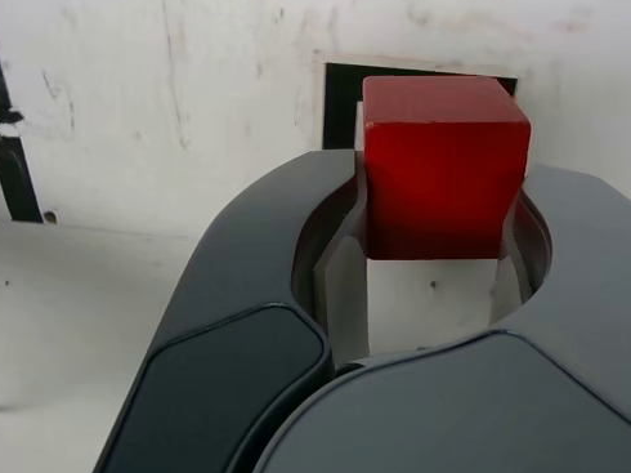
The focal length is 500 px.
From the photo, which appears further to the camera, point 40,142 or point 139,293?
point 139,293

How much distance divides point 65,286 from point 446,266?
9.74 inches

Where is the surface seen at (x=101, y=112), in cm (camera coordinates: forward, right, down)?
(27.7, -11.6, -6.7)

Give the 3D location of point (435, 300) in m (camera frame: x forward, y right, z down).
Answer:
(0.310, 0.075, 0.040)

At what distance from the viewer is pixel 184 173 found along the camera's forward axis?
28.9 centimetres

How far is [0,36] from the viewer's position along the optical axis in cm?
26.4

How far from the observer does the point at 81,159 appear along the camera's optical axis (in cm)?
29.3

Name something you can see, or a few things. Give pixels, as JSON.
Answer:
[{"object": "red cube", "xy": [447, 168]}]

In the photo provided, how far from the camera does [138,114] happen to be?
0.275 m

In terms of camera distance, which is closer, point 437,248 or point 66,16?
point 437,248

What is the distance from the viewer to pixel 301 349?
7.2cm

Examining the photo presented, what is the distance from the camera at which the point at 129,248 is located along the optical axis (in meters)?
0.320

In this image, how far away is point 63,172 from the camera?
0.982 ft

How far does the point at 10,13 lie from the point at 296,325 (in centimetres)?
26.7

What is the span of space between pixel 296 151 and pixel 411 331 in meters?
0.139

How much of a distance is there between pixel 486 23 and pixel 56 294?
1.023 feet

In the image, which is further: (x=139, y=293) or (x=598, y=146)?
(x=139, y=293)

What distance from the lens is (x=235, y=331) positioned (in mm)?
76
